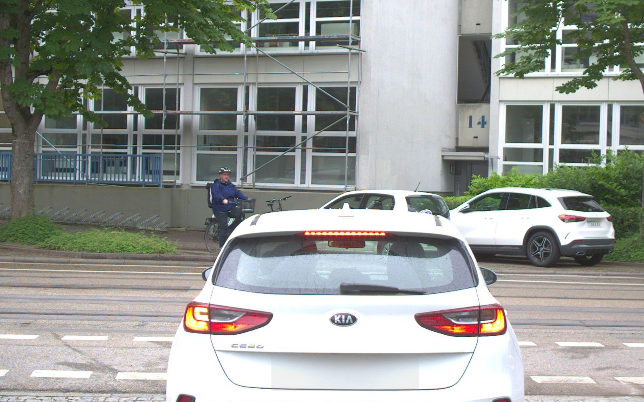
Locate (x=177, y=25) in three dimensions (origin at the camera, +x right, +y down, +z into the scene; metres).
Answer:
(-3.51, -4.20, 28.40)

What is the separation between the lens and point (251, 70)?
32.6 meters

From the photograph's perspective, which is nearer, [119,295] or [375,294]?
[375,294]

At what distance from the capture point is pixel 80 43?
77.2 ft

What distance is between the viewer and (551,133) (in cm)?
4042

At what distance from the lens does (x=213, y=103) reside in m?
33.7

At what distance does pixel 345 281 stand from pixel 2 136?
3594cm

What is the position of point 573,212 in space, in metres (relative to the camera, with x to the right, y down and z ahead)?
(5.02, 0.30, 22.73)

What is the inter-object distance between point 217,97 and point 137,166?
3.72 metres

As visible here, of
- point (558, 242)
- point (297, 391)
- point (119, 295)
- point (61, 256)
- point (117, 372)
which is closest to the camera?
point (297, 391)

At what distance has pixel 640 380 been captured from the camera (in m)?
10.1

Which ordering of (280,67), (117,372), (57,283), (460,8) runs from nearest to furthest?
(117,372) < (57,283) < (280,67) < (460,8)

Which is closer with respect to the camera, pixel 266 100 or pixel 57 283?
pixel 57 283

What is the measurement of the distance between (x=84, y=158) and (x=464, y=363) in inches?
1154

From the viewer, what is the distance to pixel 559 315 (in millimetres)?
14050

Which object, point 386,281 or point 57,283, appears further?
point 57,283

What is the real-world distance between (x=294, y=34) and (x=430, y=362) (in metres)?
28.2

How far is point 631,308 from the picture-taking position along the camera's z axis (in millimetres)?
15178

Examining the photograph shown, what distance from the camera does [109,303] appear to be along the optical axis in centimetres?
1399

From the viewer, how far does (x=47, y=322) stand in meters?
12.3

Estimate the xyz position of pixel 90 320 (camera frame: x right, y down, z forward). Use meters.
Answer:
(-2.51, 1.34, 12.54)

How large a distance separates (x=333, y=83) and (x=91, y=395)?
23186 mm

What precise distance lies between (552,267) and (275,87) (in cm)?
1239
